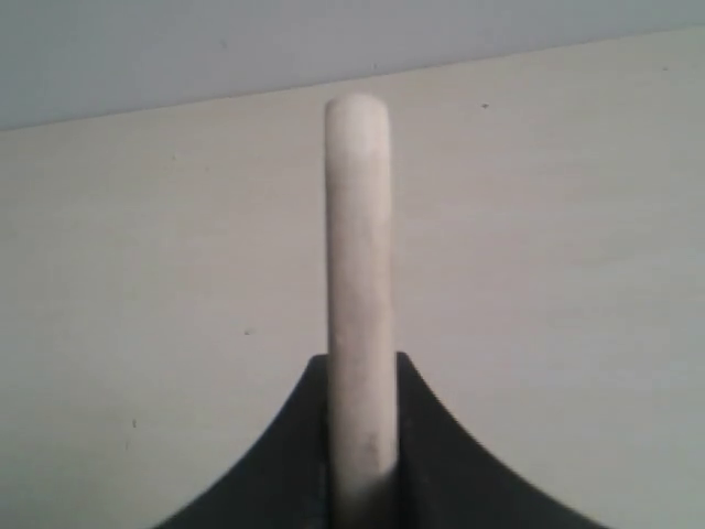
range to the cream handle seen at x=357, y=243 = 77 mm
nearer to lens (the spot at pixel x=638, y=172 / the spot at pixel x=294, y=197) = the spot at pixel x=638, y=172
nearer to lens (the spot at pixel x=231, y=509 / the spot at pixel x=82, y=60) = the spot at pixel x=231, y=509
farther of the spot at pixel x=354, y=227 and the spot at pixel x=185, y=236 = the spot at pixel x=185, y=236
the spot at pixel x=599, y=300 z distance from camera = 246 mm
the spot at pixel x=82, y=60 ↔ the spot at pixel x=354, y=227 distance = 445 mm
